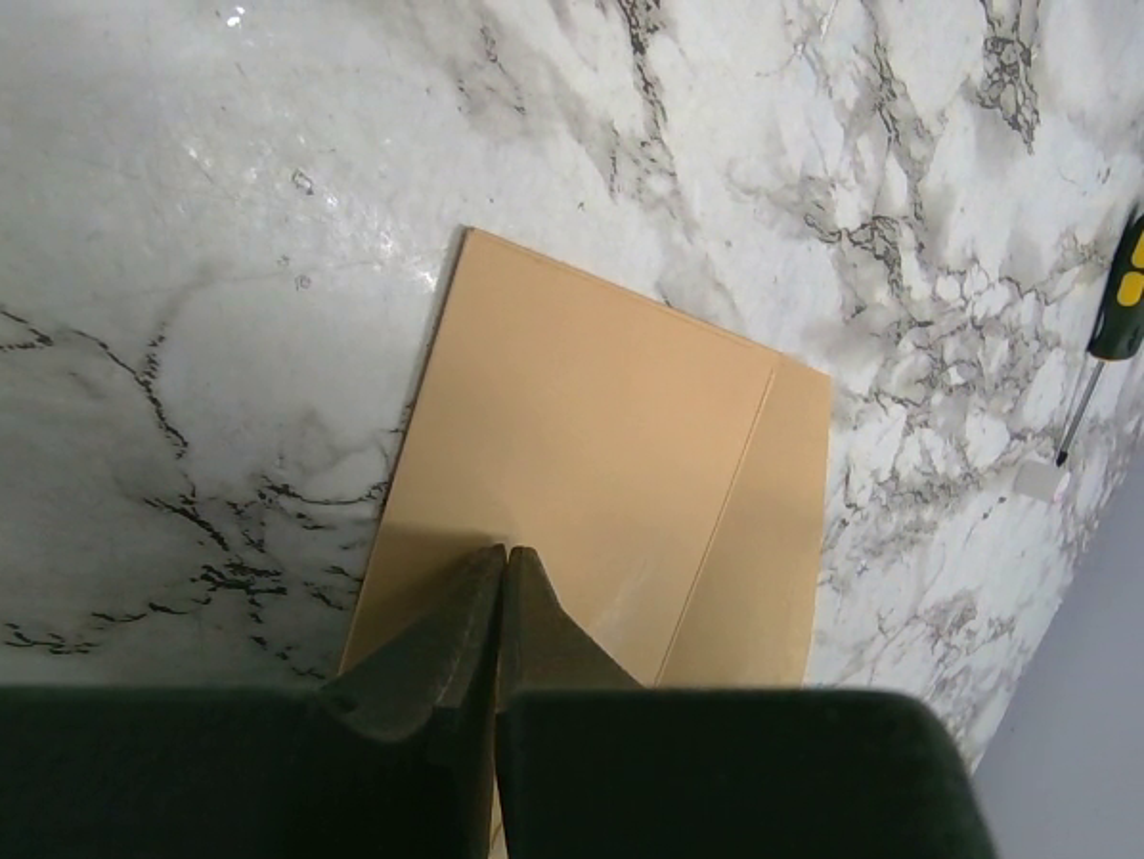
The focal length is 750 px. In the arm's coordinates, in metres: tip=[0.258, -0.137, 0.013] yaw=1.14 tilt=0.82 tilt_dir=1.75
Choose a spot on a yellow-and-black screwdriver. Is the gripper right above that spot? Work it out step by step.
Yellow-and-black screwdriver: at (1116, 339)
Spot straight below the gripper: (488, 553)
Error right in the image ≈ 0.423 m
Error up in the image ≈ -0.029 m, ignoring height (the point only appears above the landing spot because of the viewpoint)
Image right, in the arm's axes = (cos(yaw), sin(yaw)) = (cos(1.14), sin(1.14)) = (0.418, 0.909)
Image up, in the arm's axes = (-sin(yaw), cos(yaw)) = (-0.909, 0.418)
Move = error right · image right + error up · image up = 0.423 · (0.418, 0.909) + (-0.029) · (-0.909, 0.418) = (0.203, 0.372) m
New position = tip + move = (0.258, -0.137) + (0.203, 0.372) = (0.461, 0.235) m
Length of the move = √(0.203² + 0.372²) = 0.424 m
Lined up (within 0.02 m)? 0.424 ≥ 0.02, so no
